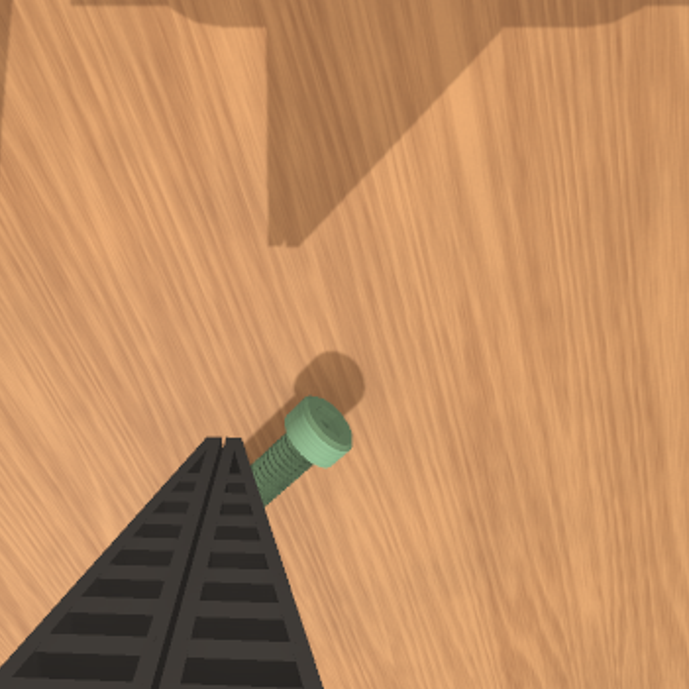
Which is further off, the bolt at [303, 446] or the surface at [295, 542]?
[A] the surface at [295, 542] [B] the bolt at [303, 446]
A
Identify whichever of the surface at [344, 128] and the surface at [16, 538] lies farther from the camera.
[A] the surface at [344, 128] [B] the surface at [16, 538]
B
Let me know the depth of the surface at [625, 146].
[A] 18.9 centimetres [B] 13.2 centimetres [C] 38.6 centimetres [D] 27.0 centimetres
B
